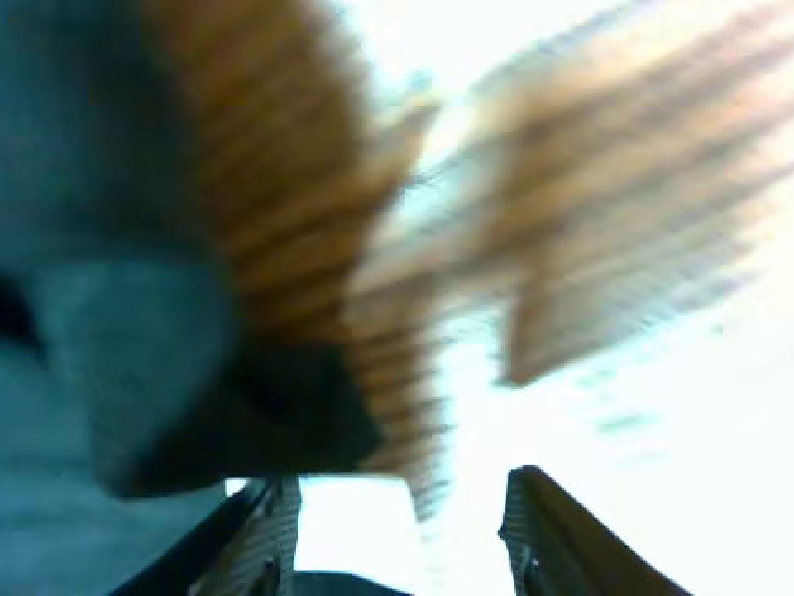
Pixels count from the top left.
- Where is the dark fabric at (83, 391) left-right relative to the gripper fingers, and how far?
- From here, 76 millimetres left.
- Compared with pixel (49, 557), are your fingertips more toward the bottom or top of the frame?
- The fingertips are closer to the top edge than pixel (49, 557).
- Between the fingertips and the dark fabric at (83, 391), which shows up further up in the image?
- The dark fabric at (83, 391) is further up in the image.
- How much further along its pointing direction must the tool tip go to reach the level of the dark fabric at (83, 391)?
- Roughly 34 millimetres.
